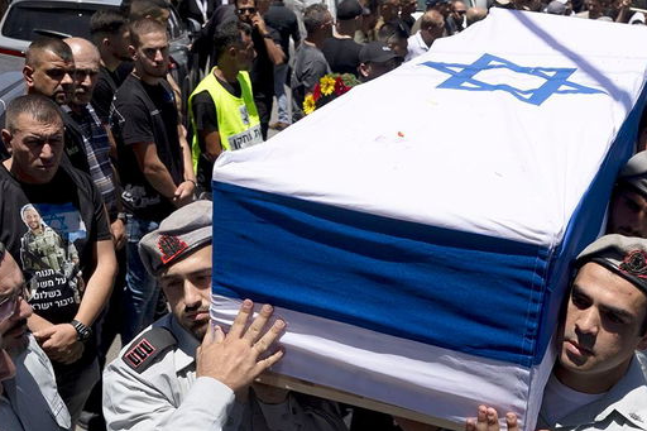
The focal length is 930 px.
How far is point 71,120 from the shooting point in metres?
4.33

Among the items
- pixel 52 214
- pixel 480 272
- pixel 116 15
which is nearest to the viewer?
pixel 480 272

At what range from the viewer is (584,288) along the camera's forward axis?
2050 millimetres

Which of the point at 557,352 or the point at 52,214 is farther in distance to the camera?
the point at 52,214

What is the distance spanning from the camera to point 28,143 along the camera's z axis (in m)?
3.59

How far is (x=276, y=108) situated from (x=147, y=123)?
5979 millimetres

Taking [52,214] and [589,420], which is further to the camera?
[52,214]

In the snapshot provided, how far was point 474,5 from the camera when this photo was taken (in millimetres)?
10312

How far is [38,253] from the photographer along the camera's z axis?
359cm

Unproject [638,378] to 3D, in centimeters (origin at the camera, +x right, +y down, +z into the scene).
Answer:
(80, 41, 227)

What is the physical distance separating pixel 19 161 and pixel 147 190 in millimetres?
1327

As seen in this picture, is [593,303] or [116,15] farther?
[116,15]

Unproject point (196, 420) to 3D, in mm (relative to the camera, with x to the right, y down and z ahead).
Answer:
(-254, 415, 1905)

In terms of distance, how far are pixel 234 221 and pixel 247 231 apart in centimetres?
4

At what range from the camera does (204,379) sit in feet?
6.47

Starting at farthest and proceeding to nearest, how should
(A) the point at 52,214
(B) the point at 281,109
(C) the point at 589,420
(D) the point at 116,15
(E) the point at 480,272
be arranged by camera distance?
(B) the point at 281,109 → (D) the point at 116,15 → (A) the point at 52,214 → (C) the point at 589,420 → (E) the point at 480,272

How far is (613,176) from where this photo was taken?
300 centimetres

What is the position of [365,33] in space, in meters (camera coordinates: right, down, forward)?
(0.43, -1.81, 9.22)

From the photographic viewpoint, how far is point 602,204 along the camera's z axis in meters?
2.80

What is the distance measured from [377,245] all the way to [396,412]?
41 cm

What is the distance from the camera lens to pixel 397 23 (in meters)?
9.36

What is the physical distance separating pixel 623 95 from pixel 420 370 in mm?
1564

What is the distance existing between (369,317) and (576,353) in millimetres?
505
